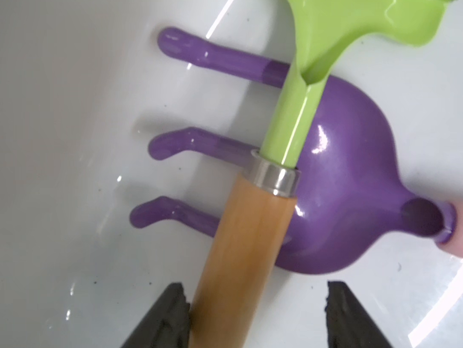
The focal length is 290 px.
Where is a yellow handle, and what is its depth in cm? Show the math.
Location: (257, 215)
Opposite edges: (200, 279), (259, 301)
Size in the image = √((259 − 200)² + (301 − 279)²) = 63 px
Actual size ≈ 2.0 cm
Depth = focal length × actual size / size in the image = 290 × 2.0 / 63 = 9.2 cm
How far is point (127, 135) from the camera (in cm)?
11.9
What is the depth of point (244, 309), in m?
0.090
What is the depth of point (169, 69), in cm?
11.2
